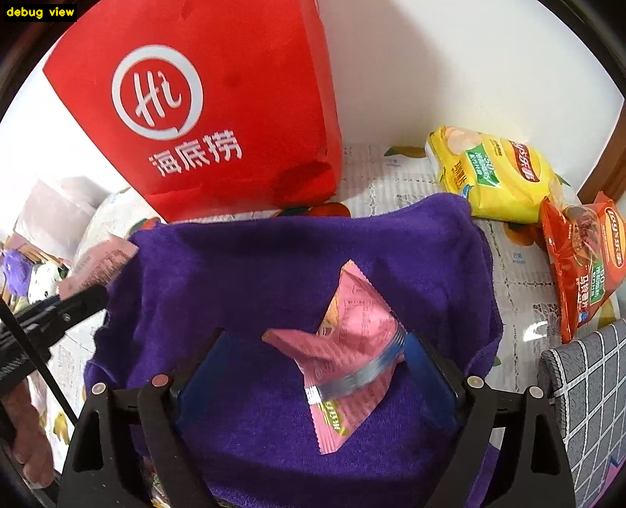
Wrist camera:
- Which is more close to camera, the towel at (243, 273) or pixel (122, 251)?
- Pixel (122, 251), by the look of it.
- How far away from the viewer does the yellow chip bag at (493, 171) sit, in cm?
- I'd estimate 16.2 centimetres.
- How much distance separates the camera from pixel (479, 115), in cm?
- I'd estimate 19.9 centimetres.
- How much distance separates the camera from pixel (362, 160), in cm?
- Pixel (362, 160) sits about 25.8 centimetres away.
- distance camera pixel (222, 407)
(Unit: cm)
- Roughly 15.1 centimetres from the viewpoint.
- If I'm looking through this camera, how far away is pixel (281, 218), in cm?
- 18.3 centimetres, roughly.
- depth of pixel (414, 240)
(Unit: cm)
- Estimated at 16.6 centimetres.
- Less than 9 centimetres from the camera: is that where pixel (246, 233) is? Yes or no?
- No
